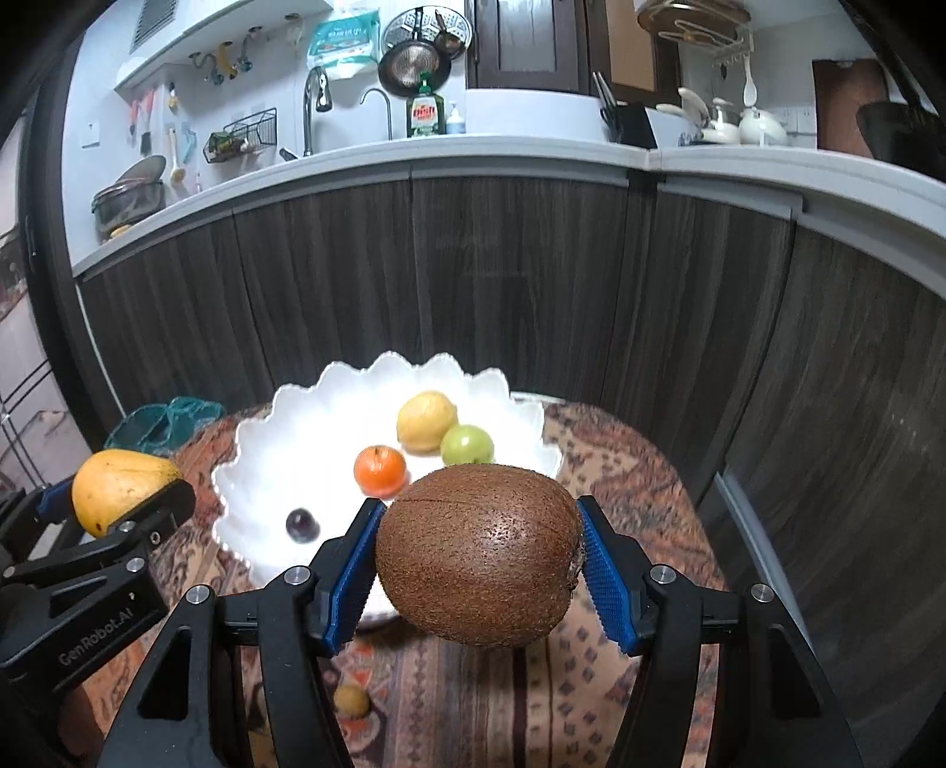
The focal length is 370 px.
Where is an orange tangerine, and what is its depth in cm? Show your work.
Position in the image: (380, 470)
Opposite edges: (353, 472), (408, 472)
Size in the image = 408 - 353 = 55 px
Actual size ≈ 4.7 cm
Distance = focal length × actual size / size in the image = 370 × 4.7 / 55 = 31.6 cm
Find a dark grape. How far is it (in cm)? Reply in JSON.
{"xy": [302, 524], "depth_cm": 25.6}
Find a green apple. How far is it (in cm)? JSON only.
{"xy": [467, 445], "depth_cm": 30.3}
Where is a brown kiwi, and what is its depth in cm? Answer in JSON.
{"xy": [479, 556], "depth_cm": 8.1}
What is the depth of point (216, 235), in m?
0.58
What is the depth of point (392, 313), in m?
0.71
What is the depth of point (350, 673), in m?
0.18
